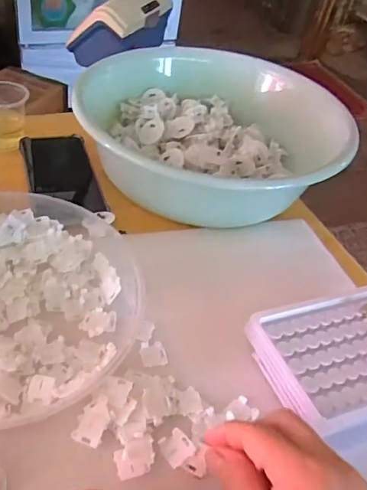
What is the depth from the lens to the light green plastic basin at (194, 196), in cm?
54.6
